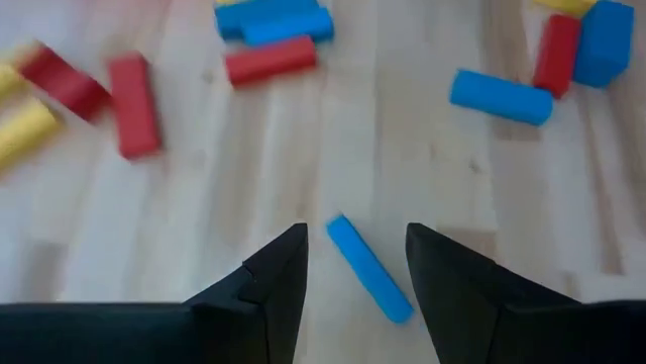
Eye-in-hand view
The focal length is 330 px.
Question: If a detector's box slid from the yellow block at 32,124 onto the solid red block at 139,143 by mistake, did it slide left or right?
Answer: right

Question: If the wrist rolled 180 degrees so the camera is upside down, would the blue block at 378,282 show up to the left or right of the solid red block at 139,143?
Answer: left

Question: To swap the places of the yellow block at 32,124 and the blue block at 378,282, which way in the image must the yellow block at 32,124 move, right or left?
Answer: right

